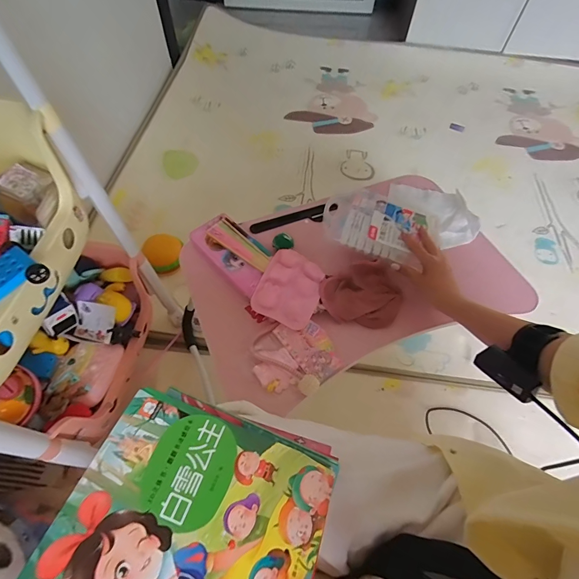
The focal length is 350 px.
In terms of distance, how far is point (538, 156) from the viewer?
118.3 centimetres

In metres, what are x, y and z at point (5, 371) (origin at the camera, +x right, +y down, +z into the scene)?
(-0.340, 0.098, 0.414)

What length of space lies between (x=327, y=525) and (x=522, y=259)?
945 mm

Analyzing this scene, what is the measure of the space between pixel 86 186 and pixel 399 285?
0.52 m

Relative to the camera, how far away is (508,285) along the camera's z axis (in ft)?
2.09

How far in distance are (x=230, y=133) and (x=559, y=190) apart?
1.09 meters

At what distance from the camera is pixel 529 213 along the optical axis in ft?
3.42

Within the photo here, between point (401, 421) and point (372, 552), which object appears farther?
point (401, 421)

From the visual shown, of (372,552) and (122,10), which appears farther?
(122,10)

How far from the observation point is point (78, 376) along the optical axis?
1.941 feet

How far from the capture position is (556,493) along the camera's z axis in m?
0.21

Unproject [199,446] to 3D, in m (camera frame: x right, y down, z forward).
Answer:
(-0.079, 0.138, 0.303)

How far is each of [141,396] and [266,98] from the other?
56.39 inches

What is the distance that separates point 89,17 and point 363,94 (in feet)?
3.40

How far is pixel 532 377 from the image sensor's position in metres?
0.40

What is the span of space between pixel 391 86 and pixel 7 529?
65.30 inches

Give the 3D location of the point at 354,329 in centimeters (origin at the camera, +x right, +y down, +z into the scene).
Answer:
(11.1, 6.9, 58.8)

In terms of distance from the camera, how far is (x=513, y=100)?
1.32 m

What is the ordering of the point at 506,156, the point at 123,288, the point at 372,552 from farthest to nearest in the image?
the point at 506,156 > the point at 123,288 > the point at 372,552

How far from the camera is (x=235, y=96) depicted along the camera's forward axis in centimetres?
141.4

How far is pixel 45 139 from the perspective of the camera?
43.3cm

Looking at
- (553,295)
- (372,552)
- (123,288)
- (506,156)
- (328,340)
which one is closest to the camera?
(372,552)

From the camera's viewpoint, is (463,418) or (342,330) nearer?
(342,330)
